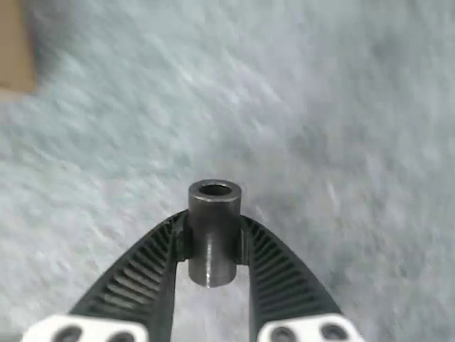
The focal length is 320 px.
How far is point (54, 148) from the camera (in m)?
0.181
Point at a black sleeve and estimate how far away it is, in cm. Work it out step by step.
Location: (212, 239)
Edges: (214, 179), (215, 286)
Size in pixels = √((215 − 214)² + (286 − 179)²) = 107 px
Actual size ≈ 3.9 cm
Depth = focal length × actual size ÷ size in pixels = 320 × 3.9 ÷ 107 = 11.7 cm
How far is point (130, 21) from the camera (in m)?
0.170
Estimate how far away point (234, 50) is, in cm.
17.5
